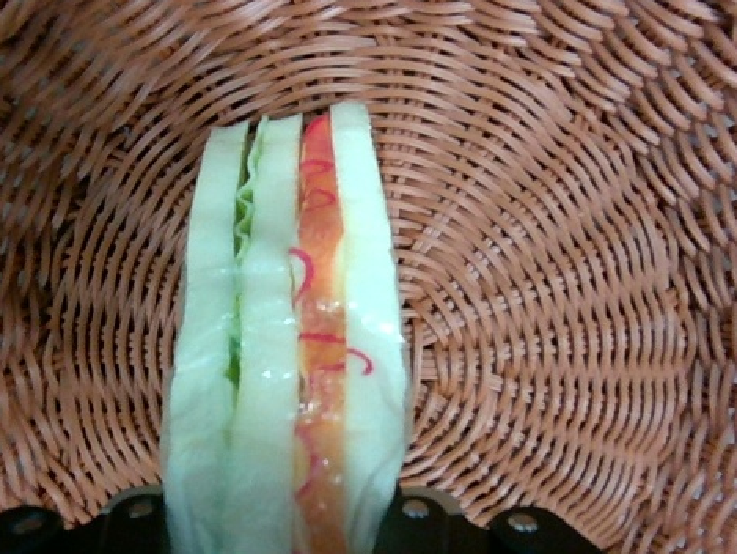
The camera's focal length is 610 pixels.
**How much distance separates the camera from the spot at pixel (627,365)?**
205 mm

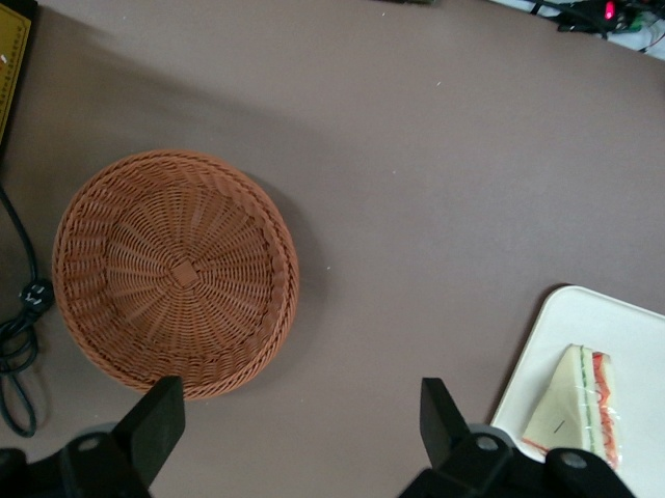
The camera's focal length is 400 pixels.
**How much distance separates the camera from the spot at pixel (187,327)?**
509 mm

